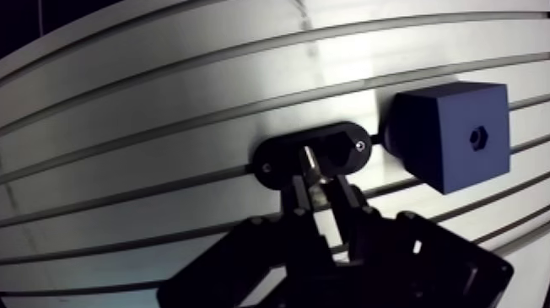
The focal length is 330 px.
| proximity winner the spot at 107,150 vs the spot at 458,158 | the spot at 458,158 |
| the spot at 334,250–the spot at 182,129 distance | 18 cm |
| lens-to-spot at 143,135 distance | 27 cm |
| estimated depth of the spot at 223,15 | 25 cm |
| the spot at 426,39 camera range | 26 cm |
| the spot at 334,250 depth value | 31 cm |
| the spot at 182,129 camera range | 27 cm |
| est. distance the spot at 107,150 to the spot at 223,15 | 16 cm |
